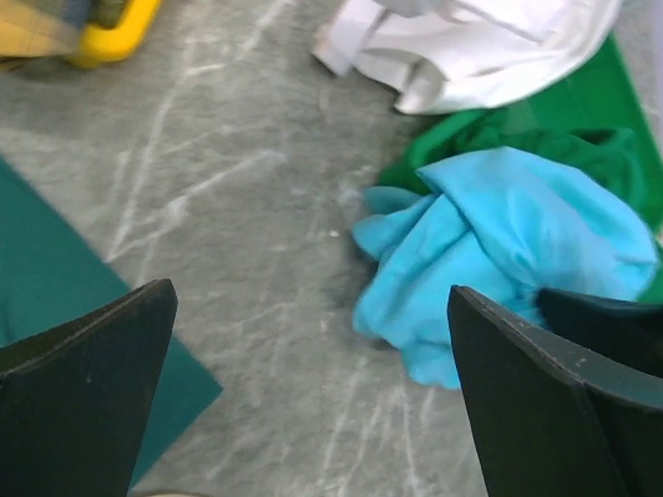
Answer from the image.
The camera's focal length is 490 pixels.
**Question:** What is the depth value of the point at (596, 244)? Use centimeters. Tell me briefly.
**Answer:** I'd say 33.3 centimetres.

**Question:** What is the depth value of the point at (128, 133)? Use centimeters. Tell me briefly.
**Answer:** I'd say 30.1 centimetres.

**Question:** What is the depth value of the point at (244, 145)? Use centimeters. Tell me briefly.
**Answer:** I'd say 34.4 centimetres.

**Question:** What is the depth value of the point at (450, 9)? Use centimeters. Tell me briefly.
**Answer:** I'd say 40.8 centimetres.

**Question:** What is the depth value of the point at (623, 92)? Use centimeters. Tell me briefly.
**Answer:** I'd say 55.4 centimetres.

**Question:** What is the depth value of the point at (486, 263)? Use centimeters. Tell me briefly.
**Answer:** I'd say 31.0 centimetres.

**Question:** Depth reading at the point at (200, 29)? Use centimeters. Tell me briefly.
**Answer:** I'd estimate 33.3 centimetres.

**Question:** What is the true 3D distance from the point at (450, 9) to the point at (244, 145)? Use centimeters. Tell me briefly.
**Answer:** My estimate is 21.8 centimetres.

